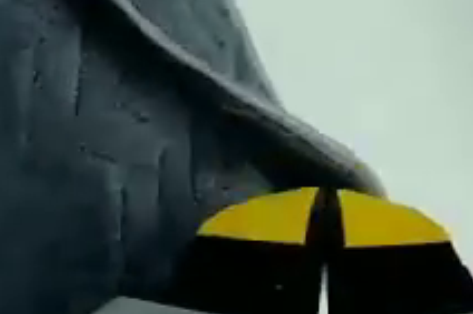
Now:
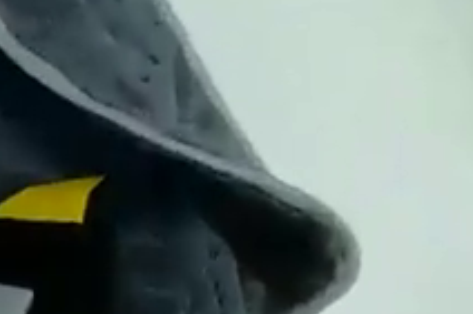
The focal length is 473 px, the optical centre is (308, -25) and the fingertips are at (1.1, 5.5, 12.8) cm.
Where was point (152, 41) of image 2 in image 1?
[220, 28]
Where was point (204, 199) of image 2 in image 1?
[258, 153]
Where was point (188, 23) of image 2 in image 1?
[245, 17]
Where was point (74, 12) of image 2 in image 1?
out of view
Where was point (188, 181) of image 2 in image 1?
[248, 136]
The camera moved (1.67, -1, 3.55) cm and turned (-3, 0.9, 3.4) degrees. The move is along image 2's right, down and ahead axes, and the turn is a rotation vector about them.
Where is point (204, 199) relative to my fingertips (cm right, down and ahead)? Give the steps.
Same point in image 1: (258, 153)
Lens distortion: too large to triangulate
Depth by eye ≈ 13.5 cm
Right of the camera ≈ -3.3 cm
Down from the camera ≈ 7.1 cm
From the fingertips = (right, down, depth) - fingertips = (-3.3, 7.1, 13.5) - (1.1, 5.5, 12.8) = (-4.4, 1.6, 0.7) cm
Between the fingers? maybe
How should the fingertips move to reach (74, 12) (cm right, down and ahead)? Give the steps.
Same point in image 1: out of view, so can't triangulate
Depth by eye ≈ 13.4 cm
Right of the camera ≈ -7.3 cm
Down from the camera ≈ 1.1 cm
From the fingertips = (right, down, depth) - fingertips = (-7.3, 1.1, 13.4) - (1.1, 5.5, 12.8) = (-8.4, -4.4, 0.6) cm
Between the fingers? no
